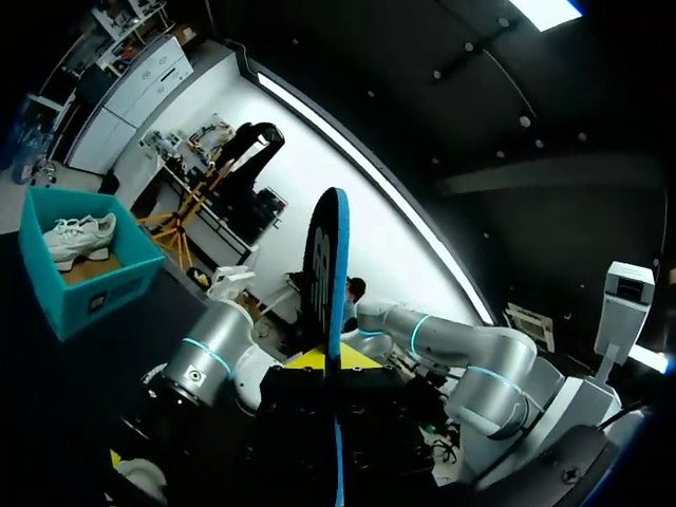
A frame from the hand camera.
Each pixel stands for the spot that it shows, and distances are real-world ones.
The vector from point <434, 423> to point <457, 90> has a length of 4.48 meters.
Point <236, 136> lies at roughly 1.90 meters from the camera.
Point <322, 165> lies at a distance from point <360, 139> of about 0.65 meters.
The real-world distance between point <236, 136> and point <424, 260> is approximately 3.25 meters.
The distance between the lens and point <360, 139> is 2.70 meters.
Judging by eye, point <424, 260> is 3.52 meters from the camera.
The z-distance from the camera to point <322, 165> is 2.97 meters.
